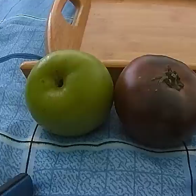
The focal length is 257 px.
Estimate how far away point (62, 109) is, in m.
0.151
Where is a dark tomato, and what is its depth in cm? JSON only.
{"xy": [160, 100], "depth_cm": 15.4}
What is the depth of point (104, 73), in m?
0.167
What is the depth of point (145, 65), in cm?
16.6
